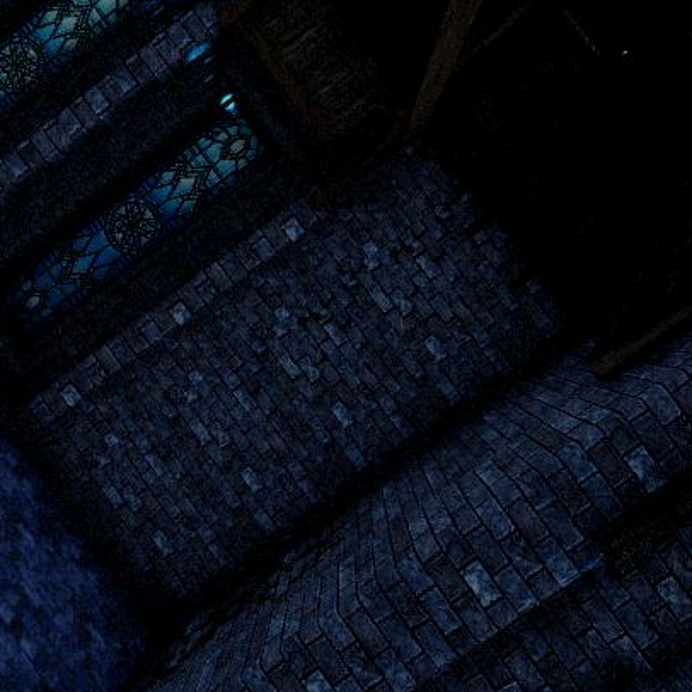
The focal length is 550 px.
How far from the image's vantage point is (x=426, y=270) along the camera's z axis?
7427mm

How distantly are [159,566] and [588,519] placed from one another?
231 inches

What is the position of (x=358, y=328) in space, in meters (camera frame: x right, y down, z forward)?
(0.15, -0.27, 7.48)

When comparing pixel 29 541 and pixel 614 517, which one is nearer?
pixel 614 517

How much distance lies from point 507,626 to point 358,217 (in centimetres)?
497

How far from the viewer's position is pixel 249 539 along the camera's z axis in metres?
7.69

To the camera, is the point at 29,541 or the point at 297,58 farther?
the point at 297,58

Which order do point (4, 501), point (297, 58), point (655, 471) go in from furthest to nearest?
point (297, 58) > point (4, 501) > point (655, 471)

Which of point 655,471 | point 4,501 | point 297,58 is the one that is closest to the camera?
point 655,471

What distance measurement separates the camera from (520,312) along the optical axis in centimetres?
747

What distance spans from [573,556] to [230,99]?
276 inches

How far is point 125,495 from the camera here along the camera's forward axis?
301 inches

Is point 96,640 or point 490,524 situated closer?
point 490,524

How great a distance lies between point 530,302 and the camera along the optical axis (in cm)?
747

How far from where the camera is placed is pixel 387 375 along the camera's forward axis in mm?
7532

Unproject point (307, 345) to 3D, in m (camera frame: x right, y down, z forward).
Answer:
(-0.55, -0.04, 7.50)

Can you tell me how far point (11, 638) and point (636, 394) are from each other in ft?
21.1

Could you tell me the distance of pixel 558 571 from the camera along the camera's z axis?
4331mm

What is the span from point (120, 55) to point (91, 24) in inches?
32.9

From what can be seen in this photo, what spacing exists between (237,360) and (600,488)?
476 cm

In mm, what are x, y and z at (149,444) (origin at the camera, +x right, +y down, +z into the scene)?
(-2785, 1349, 7588)

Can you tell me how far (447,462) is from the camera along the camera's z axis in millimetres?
6491

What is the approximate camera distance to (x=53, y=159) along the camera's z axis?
24.0 feet
